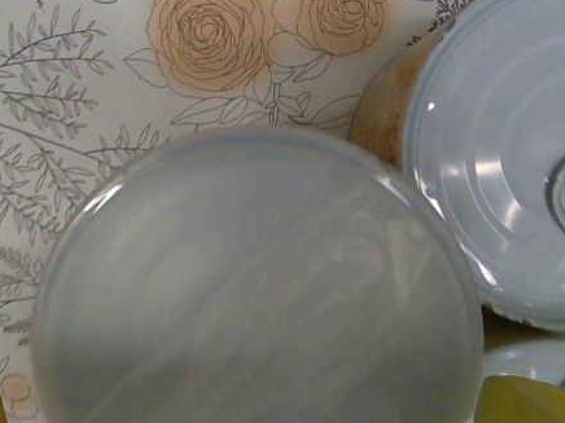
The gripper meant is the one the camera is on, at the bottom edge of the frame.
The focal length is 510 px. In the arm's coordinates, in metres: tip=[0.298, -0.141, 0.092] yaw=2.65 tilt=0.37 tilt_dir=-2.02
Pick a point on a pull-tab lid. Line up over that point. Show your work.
Pull-tab lid: pixel (524, 130)
Spot straight below the gripper: (239, 406)
Error right in the image ≈ 0.058 m
Error up in the image ≈ 0.051 m
Image right, in the arm's axes = (cos(yaw), sin(yaw)) = (cos(2.65), sin(2.65)) = (-0.882, 0.472)
Image up, in the arm's axes = (-sin(yaw), cos(yaw)) = (-0.472, -0.882)
Move = error right * image right + error up * image up = 0.058 * (-0.882, 0.472) + 0.051 * (-0.472, -0.882) = (-0.075, -0.018) m
New position = tip + move = (0.298, -0.141) + (-0.075, -0.018) = (0.223, -0.159) m
Distance to move = sqrt((-0.075)^2 + (-0.018)^2) = 0.077 m
Already lined up (within 0.02 m)? 0.077 >= 0.02, so no
